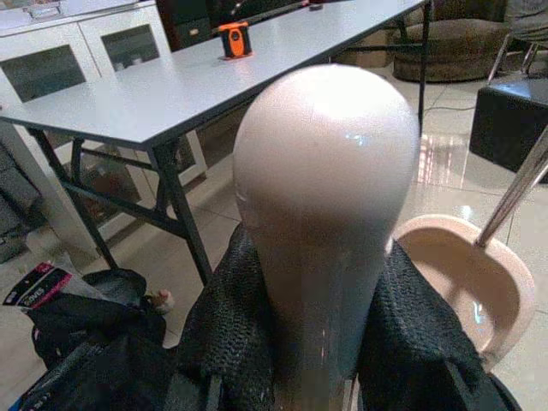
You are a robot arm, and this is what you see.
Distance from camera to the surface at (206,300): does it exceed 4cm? Yes
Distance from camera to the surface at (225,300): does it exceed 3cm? Yes
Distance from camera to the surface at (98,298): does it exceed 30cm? Yes
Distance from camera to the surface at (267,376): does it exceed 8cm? No
